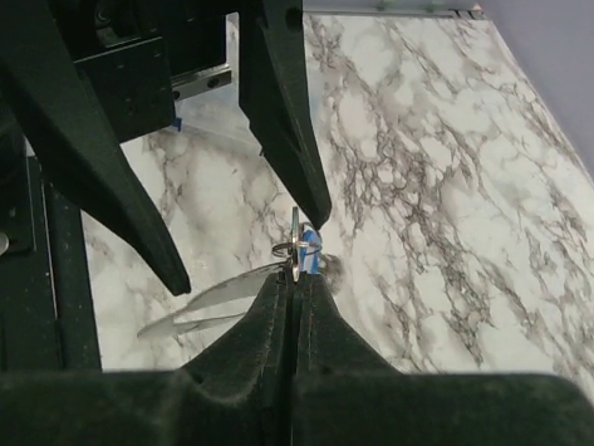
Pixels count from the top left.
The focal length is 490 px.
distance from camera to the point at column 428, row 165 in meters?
0.657
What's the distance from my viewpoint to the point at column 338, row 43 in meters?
0.728
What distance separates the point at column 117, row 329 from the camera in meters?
0.463
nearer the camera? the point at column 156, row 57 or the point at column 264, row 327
point at column 264, row 327
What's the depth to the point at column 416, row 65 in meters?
0.749
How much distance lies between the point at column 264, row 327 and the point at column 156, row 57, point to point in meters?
0.140
